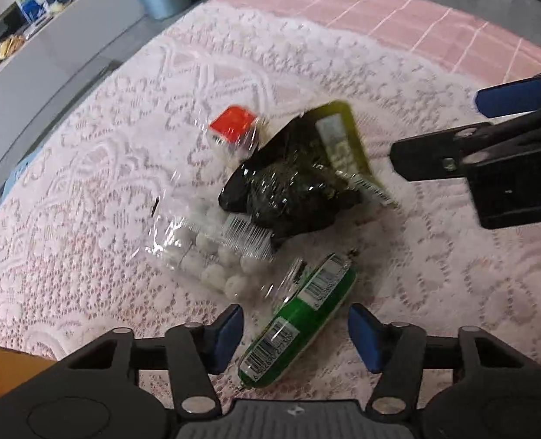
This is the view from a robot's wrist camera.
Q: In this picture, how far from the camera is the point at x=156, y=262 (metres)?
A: 0.202 m
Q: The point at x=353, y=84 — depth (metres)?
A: 0.239 m
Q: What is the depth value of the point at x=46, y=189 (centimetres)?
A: 26.5 cm
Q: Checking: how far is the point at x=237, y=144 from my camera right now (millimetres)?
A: 179 mm
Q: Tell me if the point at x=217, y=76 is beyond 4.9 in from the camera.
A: yep
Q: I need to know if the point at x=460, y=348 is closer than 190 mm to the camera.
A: yep
